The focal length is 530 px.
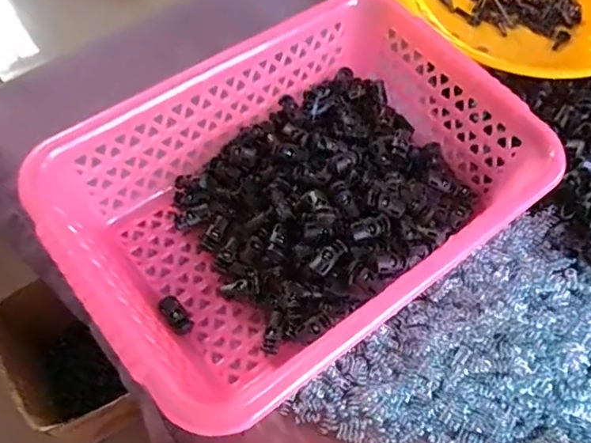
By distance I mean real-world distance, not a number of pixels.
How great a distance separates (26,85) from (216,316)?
0.856 feet

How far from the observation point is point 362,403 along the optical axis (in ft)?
1.081

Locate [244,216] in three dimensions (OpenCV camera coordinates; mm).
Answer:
(-36, -3, 385)

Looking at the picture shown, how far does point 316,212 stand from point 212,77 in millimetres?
121

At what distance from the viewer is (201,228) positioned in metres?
0.391

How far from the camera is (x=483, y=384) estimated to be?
327 millimetres

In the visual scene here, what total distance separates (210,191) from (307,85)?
0.123m

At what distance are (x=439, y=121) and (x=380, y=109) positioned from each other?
1.97 inches

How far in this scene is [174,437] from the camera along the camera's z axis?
32.5 cm

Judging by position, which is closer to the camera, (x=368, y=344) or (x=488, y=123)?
(x=368, y=344)

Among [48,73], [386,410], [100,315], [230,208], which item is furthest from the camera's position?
[48,73]

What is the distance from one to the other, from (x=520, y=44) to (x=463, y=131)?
153 mm

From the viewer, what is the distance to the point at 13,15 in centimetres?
139.4

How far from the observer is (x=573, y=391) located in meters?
0.326

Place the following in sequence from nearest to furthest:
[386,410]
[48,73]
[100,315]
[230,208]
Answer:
[100,315] → [386,410] → [230,208] → [48,73]

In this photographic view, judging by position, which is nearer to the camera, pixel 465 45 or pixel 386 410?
pixel 386 410

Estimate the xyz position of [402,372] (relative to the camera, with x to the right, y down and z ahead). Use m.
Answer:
(0.069, 0.099, 0.334)

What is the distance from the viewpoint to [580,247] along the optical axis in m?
0.374

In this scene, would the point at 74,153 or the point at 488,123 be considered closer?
the point at 74,153

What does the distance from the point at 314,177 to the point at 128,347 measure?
0.562 feet

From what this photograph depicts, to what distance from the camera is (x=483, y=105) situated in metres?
0.390

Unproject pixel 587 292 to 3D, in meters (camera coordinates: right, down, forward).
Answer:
(0.205, 0.050, 0.362)

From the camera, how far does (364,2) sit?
42.1 cm
